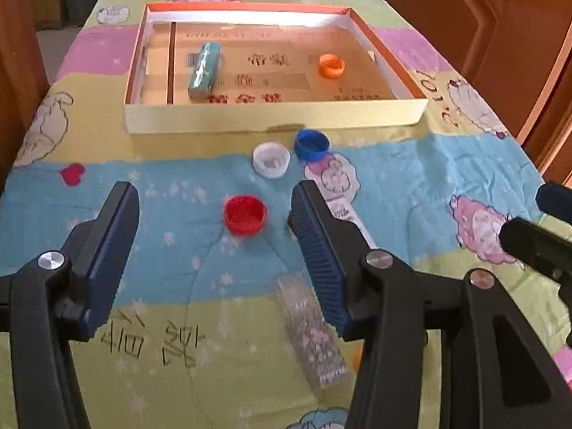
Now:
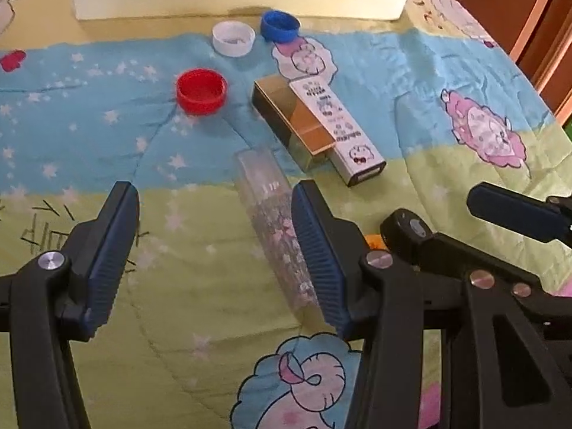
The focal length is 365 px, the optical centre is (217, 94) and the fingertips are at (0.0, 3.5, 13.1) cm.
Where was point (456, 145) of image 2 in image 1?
[458, 249]
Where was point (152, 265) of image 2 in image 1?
[208, 361]
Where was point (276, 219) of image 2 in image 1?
[304, 329]
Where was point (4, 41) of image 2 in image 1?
[62, 151]
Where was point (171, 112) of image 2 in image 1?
[220, 234]
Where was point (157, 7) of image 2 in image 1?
[202, 126]
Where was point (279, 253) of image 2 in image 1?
[306, 354]
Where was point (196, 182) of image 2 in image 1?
[242, 295]
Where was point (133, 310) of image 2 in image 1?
[194, 394]
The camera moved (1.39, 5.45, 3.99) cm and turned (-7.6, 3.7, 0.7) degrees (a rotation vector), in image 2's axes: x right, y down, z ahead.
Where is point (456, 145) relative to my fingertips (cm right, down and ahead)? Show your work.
Same point in image 1: (458, 249)
Lens distortion: too large to triangulate
Depth by eye ≈ 20.9 cm
Right of the camera ≈ 16.3 cm
Down from the camera ≈ 3.5 cm
From the fingertips = (right, down, depth) - fingertips = (16.3, 3.5, 20.9) - (0.0, 3.5, 13.1) = (16.3, 0.0, 7.8) cm
Between the fingers? no
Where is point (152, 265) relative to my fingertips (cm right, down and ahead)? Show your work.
Same point in image 1: (208, 361)
Lens distortion: too large to triangulate
Depth by eye ≈ 14.6 cm
Right of the camera ≈ -2.9 cm
Down from the camera ≈ 7.5 cm
From the fingertips = (right, down, depth) - fingertips = (-2.9, 7.5, 14.6) - (0.0, 3.5, 13.1) = (-2.9, 4.0, 1.5) cm
Between the fingers? no
